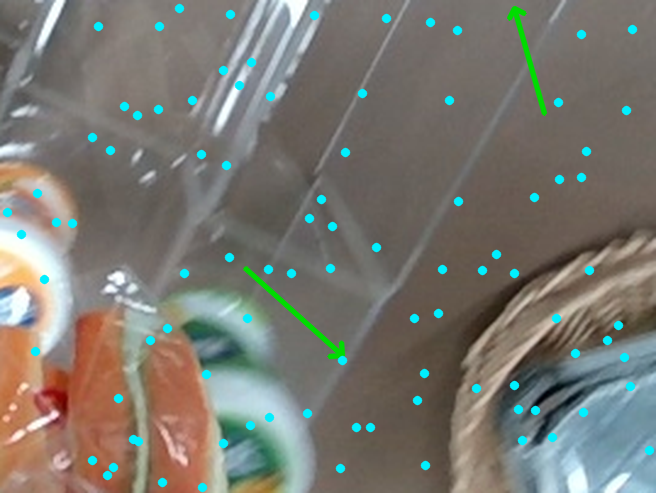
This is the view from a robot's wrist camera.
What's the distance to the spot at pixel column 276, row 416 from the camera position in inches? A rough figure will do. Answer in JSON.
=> {"estimate_in": 11}
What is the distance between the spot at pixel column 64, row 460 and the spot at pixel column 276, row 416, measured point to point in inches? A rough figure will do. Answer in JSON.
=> {"estimate_in": 5}
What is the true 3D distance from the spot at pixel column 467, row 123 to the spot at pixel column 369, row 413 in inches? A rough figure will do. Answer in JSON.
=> {"estimate_in": 7}
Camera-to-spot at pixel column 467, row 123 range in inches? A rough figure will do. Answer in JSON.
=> {"estimate_in": 20}
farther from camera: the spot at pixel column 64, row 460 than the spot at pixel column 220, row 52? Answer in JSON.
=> {"estimate": false}
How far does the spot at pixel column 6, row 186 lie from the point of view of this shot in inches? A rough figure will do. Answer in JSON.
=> {"estimate_in": 14}
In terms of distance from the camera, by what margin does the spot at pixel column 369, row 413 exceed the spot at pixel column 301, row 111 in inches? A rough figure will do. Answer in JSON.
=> {"estimate_in": 3}
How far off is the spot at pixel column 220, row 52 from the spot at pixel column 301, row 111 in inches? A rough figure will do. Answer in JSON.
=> {"estimate_in": 2}
